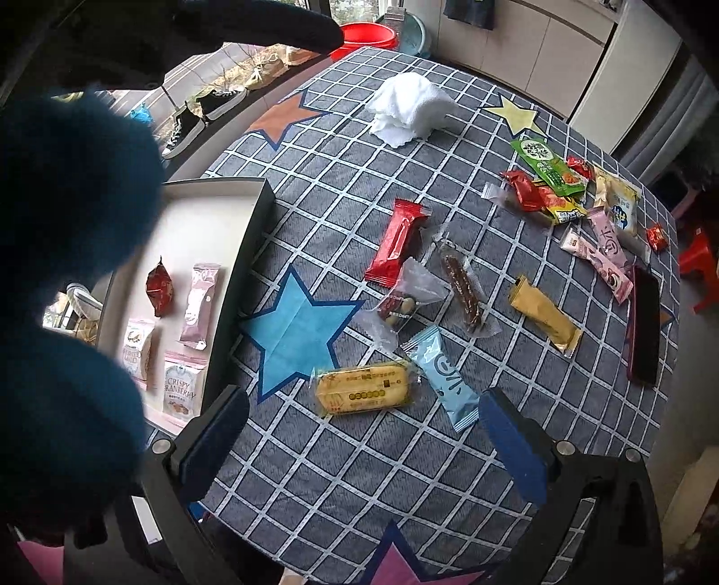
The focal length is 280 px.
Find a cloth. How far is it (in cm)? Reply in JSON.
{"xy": [408, 106], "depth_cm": 26.2}
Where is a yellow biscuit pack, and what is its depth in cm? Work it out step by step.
Location: (375, 386)
Endpoints: (315, 395), (410, 381)
Apparent size = sqrt((410 - 315)**2 + (395 - 381)**2) = 96 px
Real size ~ 7.8 cm
Distance from the camera = focal length * real size / apparent size = 280 * 7.8 / 96 = 22.8 cm
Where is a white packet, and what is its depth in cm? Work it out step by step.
Location: (418, 287)
Endpoints: (371, 338), (431, 272)
Apparent size = sqrt((431 - 371)**2 + (338 - 272)**2) = 89 px
Real size ~ 7.6 cm
Distance from the camera = focal length * real size / apparent size = 280 * 7.6 / 89 = 23.9 cm
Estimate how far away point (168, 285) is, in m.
0.252
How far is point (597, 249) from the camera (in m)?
0.237
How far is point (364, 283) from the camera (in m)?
0.253
